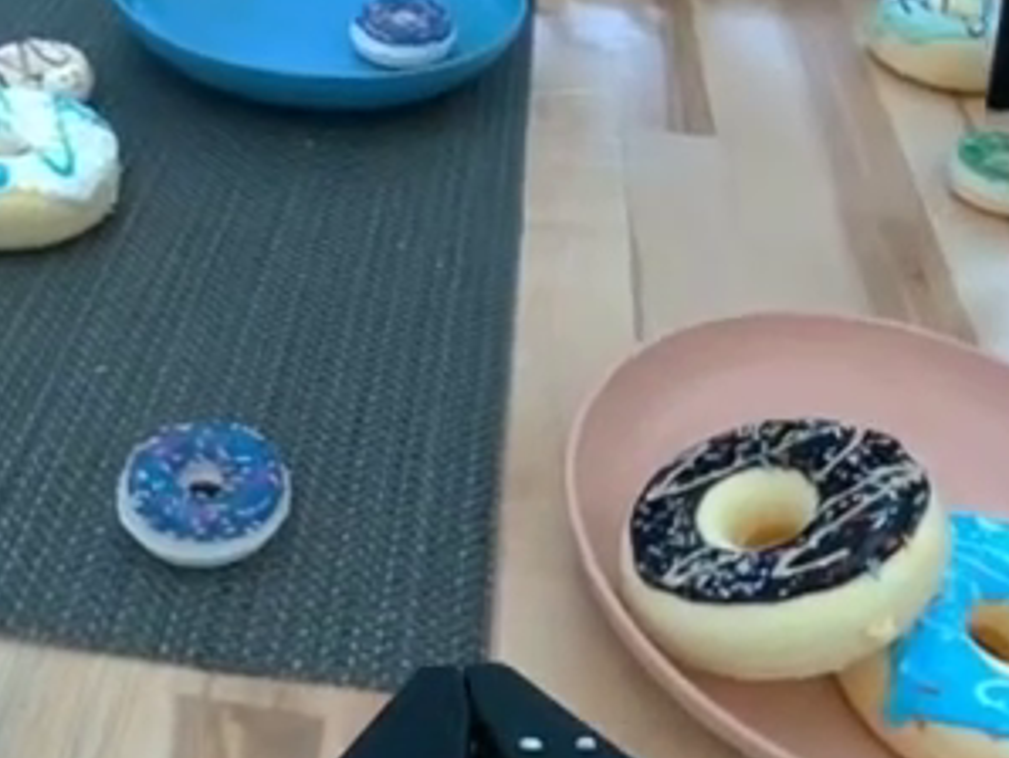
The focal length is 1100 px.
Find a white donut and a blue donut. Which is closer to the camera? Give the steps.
White donut: pixel (5, 167), depth ≈ 39.8 cm
Blue donut: pixel (201, 472), depth ≈ 31.9 cm
Compare the depths: 31.9 < 39.8
Closer: blue donut
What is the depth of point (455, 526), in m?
0.334
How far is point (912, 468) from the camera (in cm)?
27.4
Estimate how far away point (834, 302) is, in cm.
43.4
